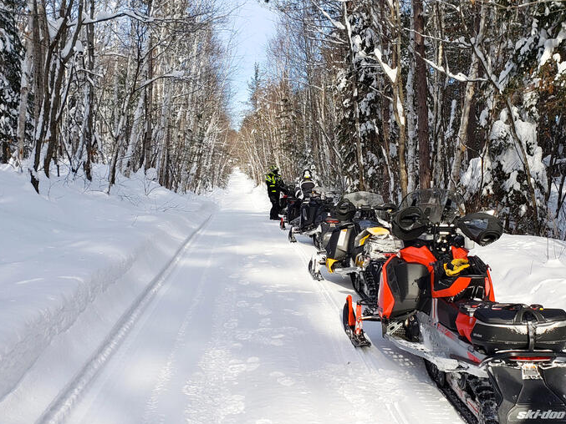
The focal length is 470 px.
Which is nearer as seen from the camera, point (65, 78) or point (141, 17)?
point (141, 17)

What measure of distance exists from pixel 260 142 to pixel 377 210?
51.2 metres

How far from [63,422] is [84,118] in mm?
14469

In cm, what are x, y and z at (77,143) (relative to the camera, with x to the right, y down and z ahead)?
(-1178, -395, 2697)

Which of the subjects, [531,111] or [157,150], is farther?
[157,150]

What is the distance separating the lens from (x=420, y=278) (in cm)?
389

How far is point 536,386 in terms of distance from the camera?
257cm

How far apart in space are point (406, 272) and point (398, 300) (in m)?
0.26

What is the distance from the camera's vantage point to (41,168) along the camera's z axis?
11306 millimetres

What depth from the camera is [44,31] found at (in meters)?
10.5

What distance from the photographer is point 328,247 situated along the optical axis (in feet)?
23.5

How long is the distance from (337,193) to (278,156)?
30074 millimetres

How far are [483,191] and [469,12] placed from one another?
15.4 feet

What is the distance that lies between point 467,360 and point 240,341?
225 centimetres

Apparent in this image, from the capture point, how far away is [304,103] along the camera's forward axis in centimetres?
2714

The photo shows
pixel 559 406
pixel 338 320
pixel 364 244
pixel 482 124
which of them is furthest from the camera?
pixel 482 124

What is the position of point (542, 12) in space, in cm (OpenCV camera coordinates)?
(400, -309, 743)

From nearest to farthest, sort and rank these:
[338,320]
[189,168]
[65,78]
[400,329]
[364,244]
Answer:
[400,329] < [338,320] < [364,244] < [65,78] < [189,168]

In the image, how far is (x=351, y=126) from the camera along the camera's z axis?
60.9 ft

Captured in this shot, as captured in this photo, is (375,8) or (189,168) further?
(189,168)

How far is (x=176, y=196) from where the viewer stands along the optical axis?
68.1 ft

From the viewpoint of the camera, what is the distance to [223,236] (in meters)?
11.9

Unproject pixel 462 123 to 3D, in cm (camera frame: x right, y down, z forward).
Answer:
(367, -182, 978)
